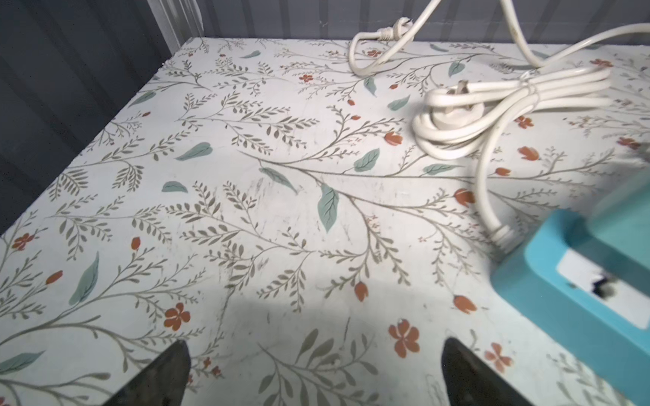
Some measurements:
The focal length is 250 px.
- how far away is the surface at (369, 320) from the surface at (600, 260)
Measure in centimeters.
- 11.2 centimeters
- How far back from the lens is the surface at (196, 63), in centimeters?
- 31.7 centimeters
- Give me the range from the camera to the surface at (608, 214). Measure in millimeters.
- 117 millimeters
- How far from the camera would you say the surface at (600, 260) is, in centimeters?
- 12.5 centimeters
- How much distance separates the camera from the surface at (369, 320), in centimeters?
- 14.0 centimeters
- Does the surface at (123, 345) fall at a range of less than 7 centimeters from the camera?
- No
